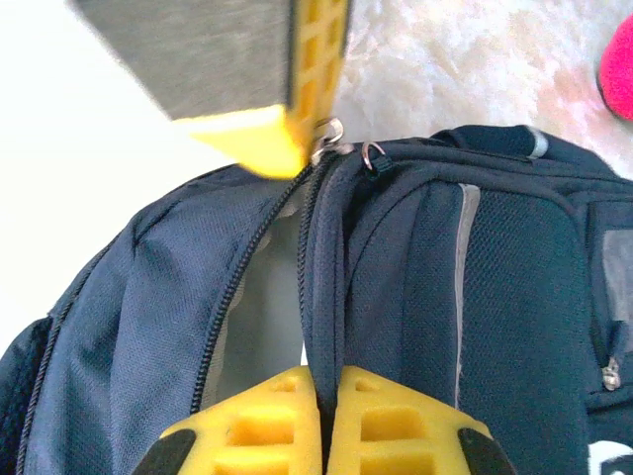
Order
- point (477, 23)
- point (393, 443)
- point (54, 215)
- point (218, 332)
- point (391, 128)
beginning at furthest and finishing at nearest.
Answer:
1. point (477, 23)
2. point (391, 128)
3. point (54, 215)
4. point (218, 332)
5. point (393, 443)

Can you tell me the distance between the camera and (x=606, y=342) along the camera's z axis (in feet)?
0.80

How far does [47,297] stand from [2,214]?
55 millimetres

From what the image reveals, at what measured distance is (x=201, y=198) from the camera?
133mm

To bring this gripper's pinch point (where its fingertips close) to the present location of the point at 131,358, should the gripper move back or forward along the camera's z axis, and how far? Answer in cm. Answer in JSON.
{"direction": "forward", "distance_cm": 2.7}

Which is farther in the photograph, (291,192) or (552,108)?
(552,108)

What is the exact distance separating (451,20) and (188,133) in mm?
357

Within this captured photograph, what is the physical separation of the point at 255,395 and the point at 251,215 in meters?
0.06

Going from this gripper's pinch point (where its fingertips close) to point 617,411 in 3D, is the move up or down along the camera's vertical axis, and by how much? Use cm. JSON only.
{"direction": "down", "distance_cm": 6.7}

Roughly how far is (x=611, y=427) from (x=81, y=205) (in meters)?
0.34

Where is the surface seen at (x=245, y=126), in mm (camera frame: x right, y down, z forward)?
(-17, -28, 95)

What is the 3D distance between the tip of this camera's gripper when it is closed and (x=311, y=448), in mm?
33

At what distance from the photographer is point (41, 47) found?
0.814ft

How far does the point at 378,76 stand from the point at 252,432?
31.2cm

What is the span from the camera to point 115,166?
0.24 metres

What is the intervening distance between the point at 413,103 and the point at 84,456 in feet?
1.04

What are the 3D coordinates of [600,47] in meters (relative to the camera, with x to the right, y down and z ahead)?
(0.313, -0.213, 0.424)

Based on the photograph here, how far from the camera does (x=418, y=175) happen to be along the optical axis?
0.441 feet

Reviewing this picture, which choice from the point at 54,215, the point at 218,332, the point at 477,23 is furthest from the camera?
the point at 477,23

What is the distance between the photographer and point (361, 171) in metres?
0.12

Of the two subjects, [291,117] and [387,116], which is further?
[387,116]

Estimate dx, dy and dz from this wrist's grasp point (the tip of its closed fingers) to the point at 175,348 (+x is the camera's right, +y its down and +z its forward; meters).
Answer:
(-0.043, -0.003, 0.023)

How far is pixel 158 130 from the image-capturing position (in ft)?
0.84

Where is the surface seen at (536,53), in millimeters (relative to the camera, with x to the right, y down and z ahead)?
(223, -191, 391)

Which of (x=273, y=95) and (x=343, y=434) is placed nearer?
(x=343, y=434)

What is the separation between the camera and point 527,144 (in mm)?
276

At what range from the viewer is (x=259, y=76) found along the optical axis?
0.277 feet
